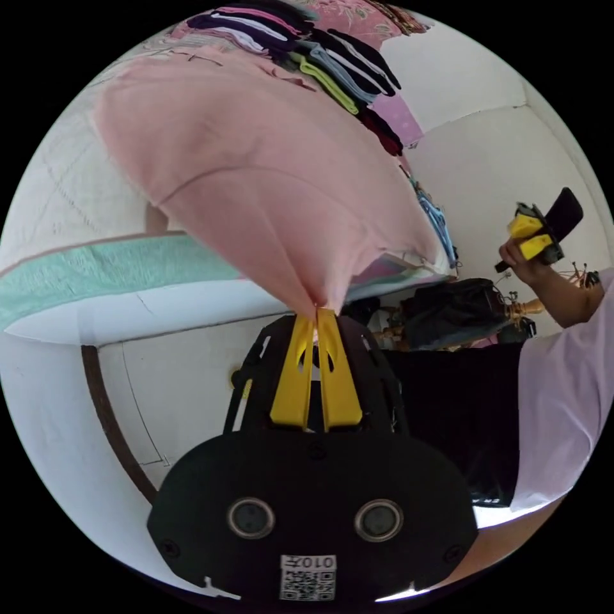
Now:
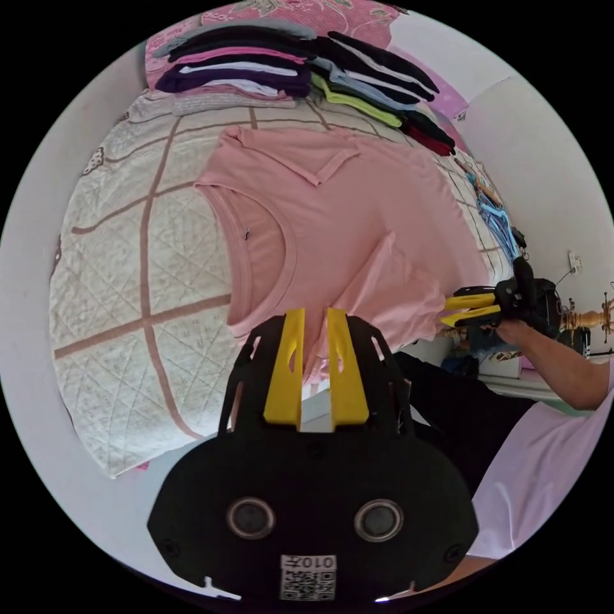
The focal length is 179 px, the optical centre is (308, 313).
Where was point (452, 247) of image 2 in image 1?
[405, 200]
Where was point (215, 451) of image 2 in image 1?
on the gripper
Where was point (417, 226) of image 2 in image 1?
[372, 160]
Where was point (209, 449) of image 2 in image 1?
on the gripper
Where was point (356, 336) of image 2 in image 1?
on the gripper
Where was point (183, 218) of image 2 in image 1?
out of view
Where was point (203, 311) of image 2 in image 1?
out of view
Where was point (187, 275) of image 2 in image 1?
out of view
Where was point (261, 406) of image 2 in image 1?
on the gripper
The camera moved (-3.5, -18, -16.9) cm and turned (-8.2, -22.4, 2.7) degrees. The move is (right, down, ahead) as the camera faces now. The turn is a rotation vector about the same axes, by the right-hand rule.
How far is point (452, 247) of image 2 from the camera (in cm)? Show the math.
Match in image 1: (405, 200)
Lens distortion: too large to triangulate
Depth ≈ 38.3 cm
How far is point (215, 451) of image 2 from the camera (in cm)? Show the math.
Match in image 1: it moves with the camera, so can't triangulate
Depth ≈ 4.4 cm
